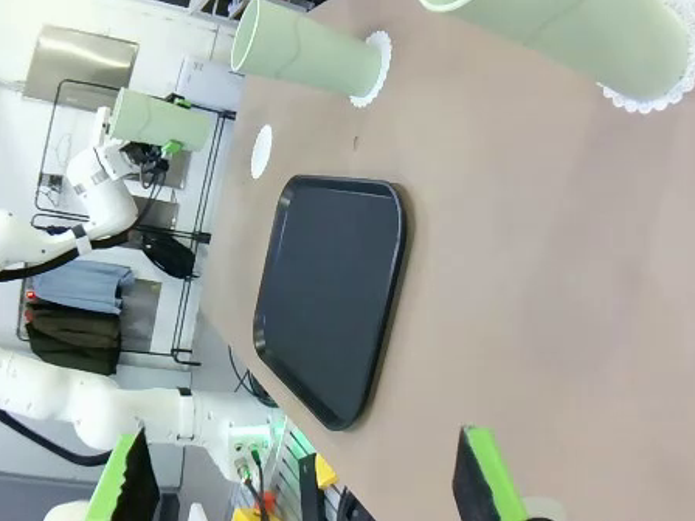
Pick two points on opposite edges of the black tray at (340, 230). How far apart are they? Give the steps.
Real size ≈ 26.4 cm
Edge pixels: (304, 402), (351, 179)
Size in pixels = sqrt((351 - 304)^2 + (402 - 179)^2) = 228 px
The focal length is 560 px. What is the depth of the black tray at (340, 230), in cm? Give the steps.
Depth = focal length * real size / size in pixels = 560 * 26.4 / 228 = 64.8 cm
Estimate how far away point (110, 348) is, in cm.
412.2
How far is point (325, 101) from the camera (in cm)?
74.0
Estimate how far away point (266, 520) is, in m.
0.988
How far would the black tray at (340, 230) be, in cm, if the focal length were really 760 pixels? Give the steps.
Depth = focal length * real size / size in pixels = 760 * 26.4 / 228 = 88.0 cm
